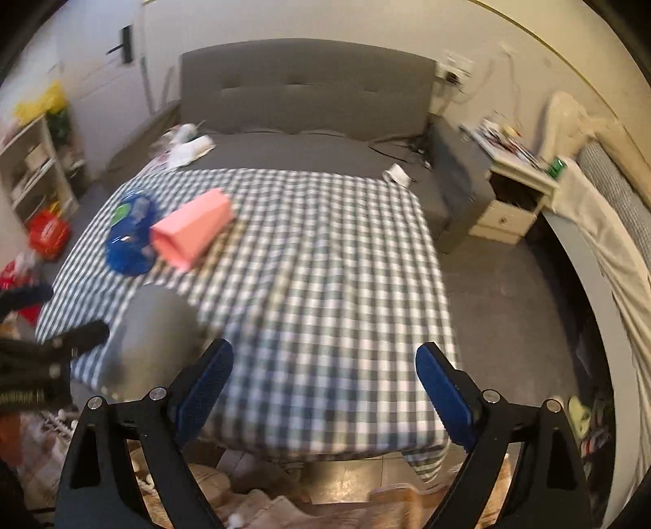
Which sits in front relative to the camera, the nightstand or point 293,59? point 293,59
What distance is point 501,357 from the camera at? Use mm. roughly 751 mm
